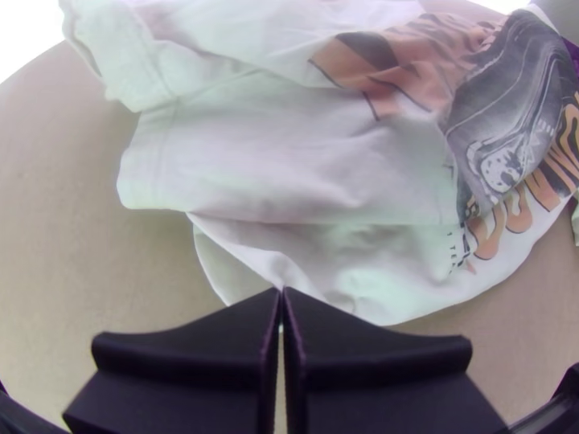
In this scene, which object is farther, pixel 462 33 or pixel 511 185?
pixel 462 33

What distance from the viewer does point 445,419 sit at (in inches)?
1.14

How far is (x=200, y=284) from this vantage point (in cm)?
15.1

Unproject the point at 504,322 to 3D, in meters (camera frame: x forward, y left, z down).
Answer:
(0.163, -0.177, 0.085)

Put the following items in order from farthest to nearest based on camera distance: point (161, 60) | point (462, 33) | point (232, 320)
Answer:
point (462, 33), point (161, 60), point (232, 320)

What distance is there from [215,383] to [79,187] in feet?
0.63

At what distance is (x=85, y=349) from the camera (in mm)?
129

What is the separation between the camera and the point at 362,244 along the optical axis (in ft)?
0.51

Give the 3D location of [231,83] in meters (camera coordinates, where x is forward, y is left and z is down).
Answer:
(0.165, 0.038, -0.088)

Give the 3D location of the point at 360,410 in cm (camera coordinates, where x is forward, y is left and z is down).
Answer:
(3.4, -1.1, 3.0)

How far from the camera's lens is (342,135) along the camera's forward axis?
0.15m

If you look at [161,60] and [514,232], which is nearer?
[161,60]

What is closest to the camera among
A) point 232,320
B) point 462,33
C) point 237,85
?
point 232,320

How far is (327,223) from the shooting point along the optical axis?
0.501 feet

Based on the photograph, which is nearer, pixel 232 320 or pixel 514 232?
pixel 232 320

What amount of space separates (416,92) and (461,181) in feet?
0.21

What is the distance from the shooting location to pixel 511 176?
0.517 feet

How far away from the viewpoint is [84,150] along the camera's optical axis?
16.5 cm

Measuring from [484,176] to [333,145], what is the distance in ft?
0.38

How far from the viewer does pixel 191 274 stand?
15.2cm

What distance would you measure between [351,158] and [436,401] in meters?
0.13

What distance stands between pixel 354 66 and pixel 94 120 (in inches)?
7.83

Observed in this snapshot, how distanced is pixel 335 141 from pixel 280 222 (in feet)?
0.18
